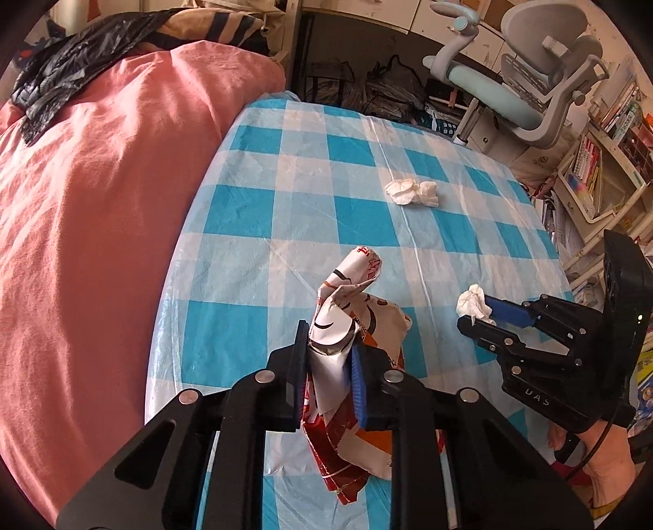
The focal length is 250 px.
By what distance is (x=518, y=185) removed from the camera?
0.350m

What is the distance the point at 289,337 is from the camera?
0.157 m

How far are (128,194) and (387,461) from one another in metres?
0.260

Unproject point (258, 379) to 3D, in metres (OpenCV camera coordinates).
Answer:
(-0.022, 0.039, 0.077)

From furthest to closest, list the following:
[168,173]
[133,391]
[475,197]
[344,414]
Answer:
[475,197], [168,173], [133,391], [344,414]

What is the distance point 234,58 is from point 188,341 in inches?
17.77

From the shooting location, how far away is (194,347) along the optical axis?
0.138m

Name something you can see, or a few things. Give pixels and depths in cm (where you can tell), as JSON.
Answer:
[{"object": "crumpled snack wrapper", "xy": [330, 370], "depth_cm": 9.8}, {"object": "pink bed cover", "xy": [102, 228]}, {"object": "office chair", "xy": [510, 82]}]

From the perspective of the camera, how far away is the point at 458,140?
726 mm

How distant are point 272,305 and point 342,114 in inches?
11.82

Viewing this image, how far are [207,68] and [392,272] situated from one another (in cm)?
40.4

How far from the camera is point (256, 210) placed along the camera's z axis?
0.204m

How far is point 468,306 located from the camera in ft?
0.574

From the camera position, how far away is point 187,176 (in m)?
0.209

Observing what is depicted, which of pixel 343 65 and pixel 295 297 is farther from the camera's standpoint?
pixel 343 65

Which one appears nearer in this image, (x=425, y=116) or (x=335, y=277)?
(x=335, y=277)

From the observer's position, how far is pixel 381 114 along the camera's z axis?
112.5 cm

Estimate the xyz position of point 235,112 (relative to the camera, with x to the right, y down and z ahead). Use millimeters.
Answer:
(-121, -208, 280)
